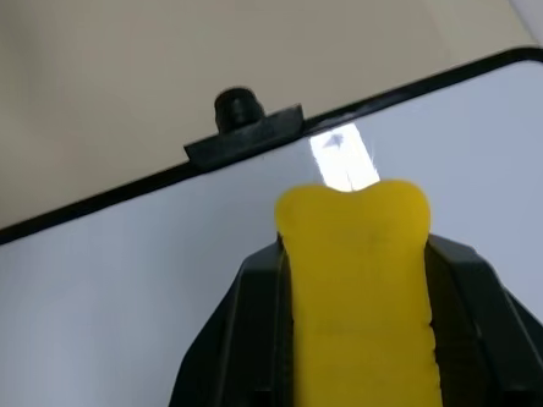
What is the depth value of the point at (x=55, y=219)? Measure in centimeters. Roughly is fine.
13 cm

Report the depth value at the yellow eraser at (x=356, y=290). Measure in centimeters. Roughly is fine.
9 cm

The point at (x=401, y=130) is how far from the camera? Measure in centimeters. Roughly is fine.
12 cm

